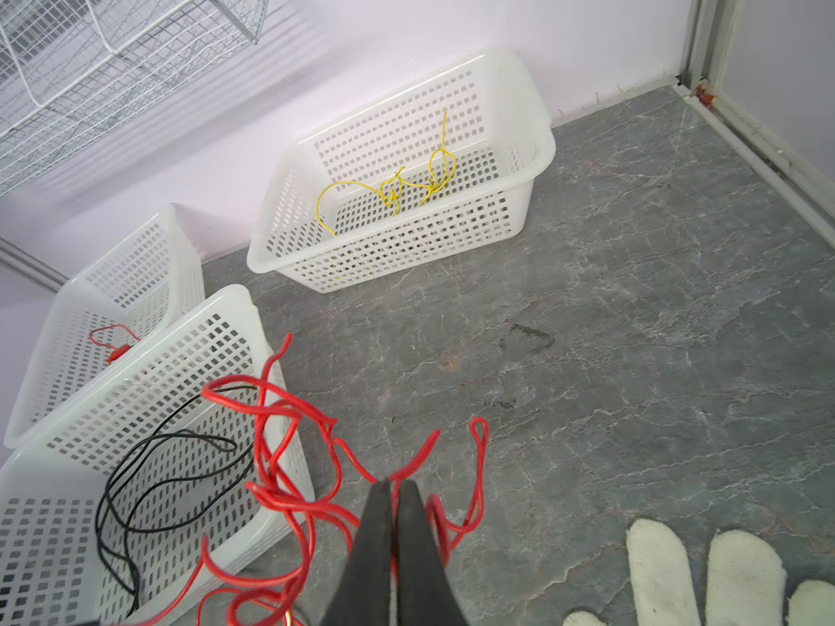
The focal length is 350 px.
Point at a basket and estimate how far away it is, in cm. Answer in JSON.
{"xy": [494, 151], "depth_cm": 49.5}
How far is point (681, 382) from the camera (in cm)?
26.6
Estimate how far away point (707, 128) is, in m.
0.38
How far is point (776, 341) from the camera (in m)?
0.26
